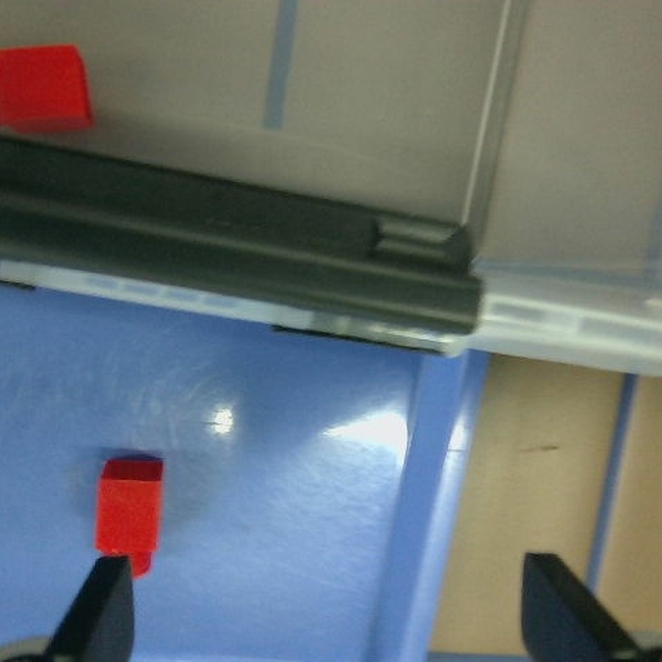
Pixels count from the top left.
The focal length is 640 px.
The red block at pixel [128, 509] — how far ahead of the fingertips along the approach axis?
Looks like 0.158 meters.
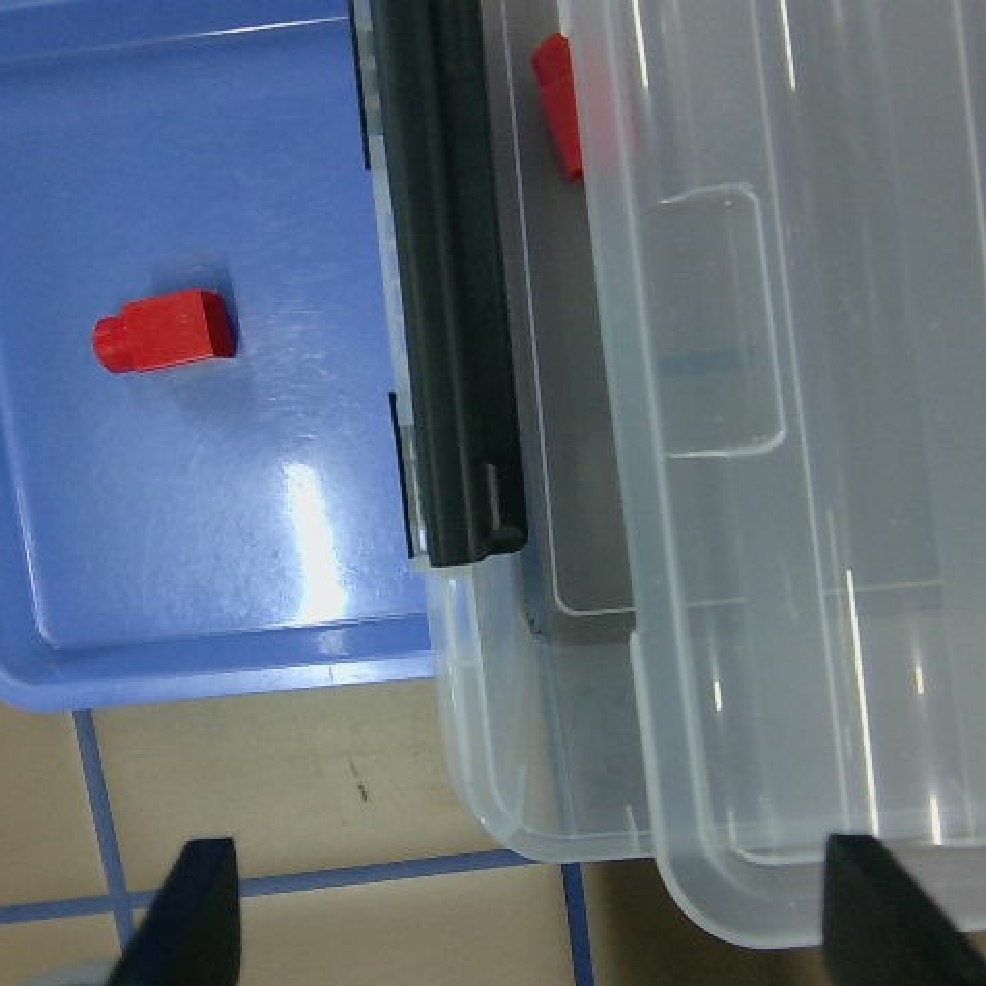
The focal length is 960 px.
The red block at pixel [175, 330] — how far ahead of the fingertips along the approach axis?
Looks like 0.286 meters.
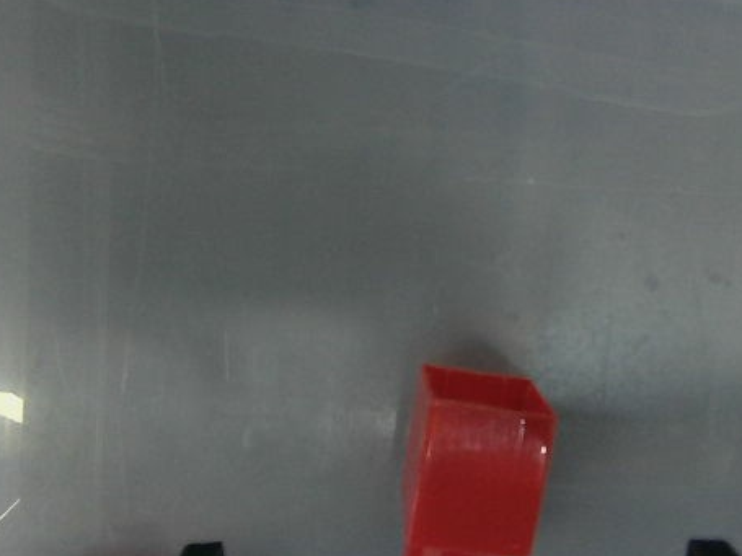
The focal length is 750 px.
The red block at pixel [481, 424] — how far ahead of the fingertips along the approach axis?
Looks like 0.021 meters.
